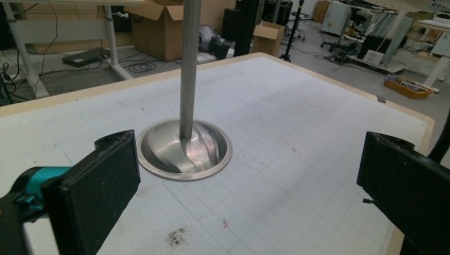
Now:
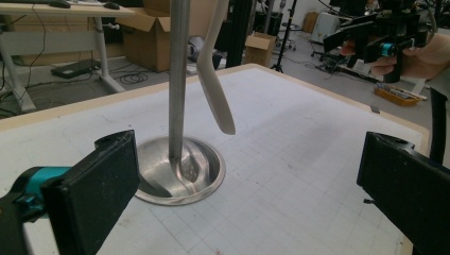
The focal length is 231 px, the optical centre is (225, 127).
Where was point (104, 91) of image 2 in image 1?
[113, 80]
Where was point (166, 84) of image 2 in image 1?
[175, 71]
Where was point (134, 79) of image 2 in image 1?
[142, 68]
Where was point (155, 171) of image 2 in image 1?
[167, 150]
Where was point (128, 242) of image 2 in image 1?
[144, 210]
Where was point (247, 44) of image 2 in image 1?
[256, 33]
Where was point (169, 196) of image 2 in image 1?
[179, 172]
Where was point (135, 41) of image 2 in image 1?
[143, 30]
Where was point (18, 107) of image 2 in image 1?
[32, 94]
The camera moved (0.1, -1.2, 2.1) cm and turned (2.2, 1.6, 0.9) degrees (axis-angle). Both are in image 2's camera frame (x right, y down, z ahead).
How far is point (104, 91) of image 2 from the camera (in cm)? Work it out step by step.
Match in image 1: (113, 80)
Lens distortion: small
Without the rotation = (113, 80) rotated by (-2.2, -1.6, -0.9) degrees = (105, 90)
Shift in x = 105 - 104 = 1 px, too small to triangulate
Estimated depth ≈ 182.7 cm
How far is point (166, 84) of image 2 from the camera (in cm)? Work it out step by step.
Match in image 1: (175, 71)
Lens distortion: small
Without the rotation = (175, 71) rotated by (-2.2, -1.6, -0.9) degrees = (168, 81)
Shift in y = 81 - 84 = -3 px, too small to triangulate
Estimated depth ≈ 58.3 cm
